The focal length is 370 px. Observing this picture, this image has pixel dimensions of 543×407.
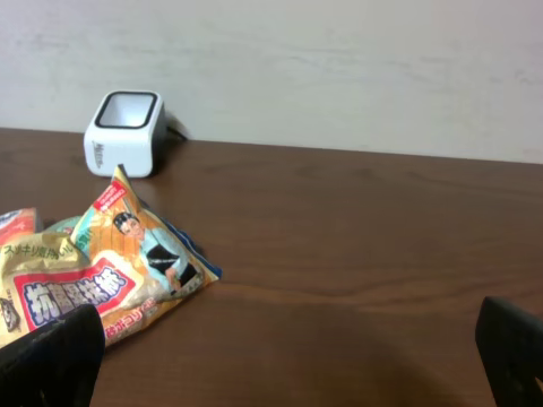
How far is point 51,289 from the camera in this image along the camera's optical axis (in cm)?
25.9

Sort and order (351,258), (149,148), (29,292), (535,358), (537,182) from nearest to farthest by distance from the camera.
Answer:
(535,358) → (29,292) → (351,258) → (149,148) → (537,182)

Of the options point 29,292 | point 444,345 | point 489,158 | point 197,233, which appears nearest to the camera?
point 29,292

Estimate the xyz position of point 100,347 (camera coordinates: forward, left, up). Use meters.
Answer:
(0.093, 0.043, -0.036)

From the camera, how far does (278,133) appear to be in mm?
592

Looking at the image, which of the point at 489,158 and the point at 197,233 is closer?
the point at 197,233

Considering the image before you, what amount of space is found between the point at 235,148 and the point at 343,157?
169 mm

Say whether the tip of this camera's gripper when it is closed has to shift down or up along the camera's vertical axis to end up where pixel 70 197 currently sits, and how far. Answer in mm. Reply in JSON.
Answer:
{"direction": "up", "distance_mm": 42}

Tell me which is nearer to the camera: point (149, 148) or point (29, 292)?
point (29, 292)

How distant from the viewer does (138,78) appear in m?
0.570

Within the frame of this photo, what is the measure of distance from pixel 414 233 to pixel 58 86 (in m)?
0.575

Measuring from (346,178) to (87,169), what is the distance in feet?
1.184

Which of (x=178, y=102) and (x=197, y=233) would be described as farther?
(x=178, y=102)

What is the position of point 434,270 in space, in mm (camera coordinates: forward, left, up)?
(350, -159, -65)

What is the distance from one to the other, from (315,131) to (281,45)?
0.454ft

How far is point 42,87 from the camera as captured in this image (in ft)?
1.943

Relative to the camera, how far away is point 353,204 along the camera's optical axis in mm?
452

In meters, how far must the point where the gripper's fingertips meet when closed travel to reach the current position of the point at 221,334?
0.206

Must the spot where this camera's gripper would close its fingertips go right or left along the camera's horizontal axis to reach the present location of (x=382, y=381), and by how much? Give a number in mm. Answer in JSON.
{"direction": "right", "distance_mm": 75}

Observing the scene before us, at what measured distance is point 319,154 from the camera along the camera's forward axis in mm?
575

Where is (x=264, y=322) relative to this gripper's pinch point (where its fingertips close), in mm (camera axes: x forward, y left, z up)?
(200, 8, -61)

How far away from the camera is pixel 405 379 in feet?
0.833

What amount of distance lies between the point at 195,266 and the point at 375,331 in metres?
0.156

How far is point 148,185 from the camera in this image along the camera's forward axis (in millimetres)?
480

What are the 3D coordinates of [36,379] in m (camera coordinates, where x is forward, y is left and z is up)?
(0.070, 0.044, -0.033)

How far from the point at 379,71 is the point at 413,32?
67mm

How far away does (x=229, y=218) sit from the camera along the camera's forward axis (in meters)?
0.420
